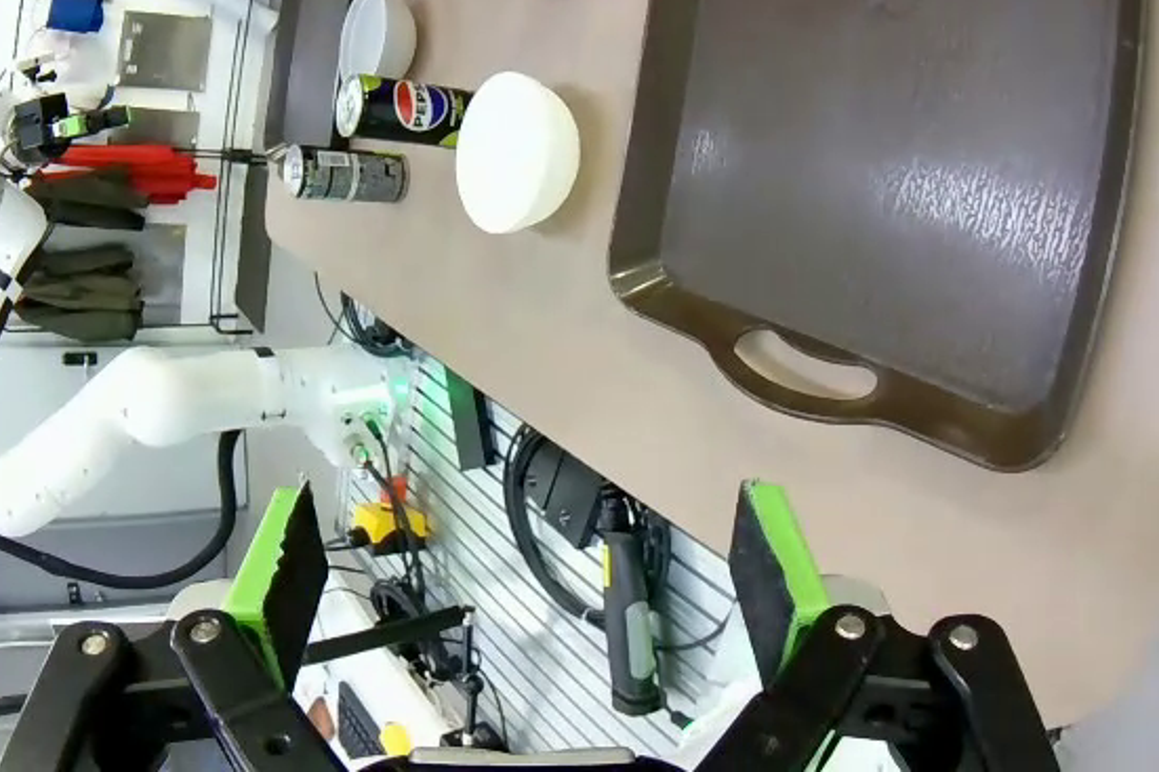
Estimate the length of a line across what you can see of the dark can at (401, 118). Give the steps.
Physical span: about 4.7 cm
Edges: (399, 139), (406, 81)
Apparent span = sqrt((406 - 399)^2 + (139 - 81)^2) = 58 px
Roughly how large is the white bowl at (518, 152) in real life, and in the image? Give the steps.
Physical span: about 10.6 cm
Edges: (518, 74), (518, 230)
Apparent span = 230 - 74 = 156 px
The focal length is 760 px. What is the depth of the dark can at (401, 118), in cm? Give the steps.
Depth = focal length * physical span / apparent span = 760 * 4.7 / 58 = 61.6 cm
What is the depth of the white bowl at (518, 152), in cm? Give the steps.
Depth = focal length * physical span / apparent span = 760 * 10.6 / 156 = 51.6 cm
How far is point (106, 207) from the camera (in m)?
3.551
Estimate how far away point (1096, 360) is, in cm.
24.8
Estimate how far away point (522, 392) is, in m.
0.584
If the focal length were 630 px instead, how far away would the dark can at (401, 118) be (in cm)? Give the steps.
Depth = focal length * physical span / apparent span = 630 * 4.7 / 58 = 51.1 cm
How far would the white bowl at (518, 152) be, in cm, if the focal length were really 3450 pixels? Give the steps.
Depth = focal length * physical span / apparent span = 3450 * 10.6 / 156 = 234.4 cm
